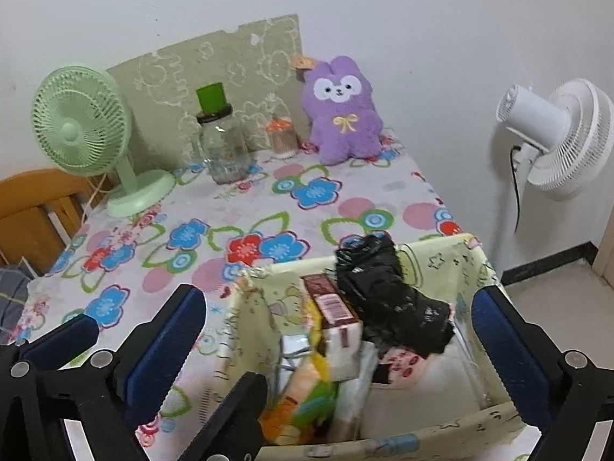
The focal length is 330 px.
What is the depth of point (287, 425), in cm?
17.5
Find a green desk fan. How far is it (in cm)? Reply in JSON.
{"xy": [81, 133], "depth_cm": 43.6}
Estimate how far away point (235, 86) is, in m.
0.67
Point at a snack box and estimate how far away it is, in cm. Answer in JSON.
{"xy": [332, 311], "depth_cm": 19.9}
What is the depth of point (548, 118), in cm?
58.2
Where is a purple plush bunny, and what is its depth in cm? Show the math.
Pixel: (343, 111)
Opposite edges: (306, 116), (373, 100)
Apparent size = √((373 − 306)² + (116 − 100)²) = 69 px
True size ≈ 13.3 cm
Depth = focal length × true size / apparent size = 330 × 13.3 / 69 = 63.6 cm
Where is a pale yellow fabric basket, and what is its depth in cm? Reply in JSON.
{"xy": [395, 446], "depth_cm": 12.7}
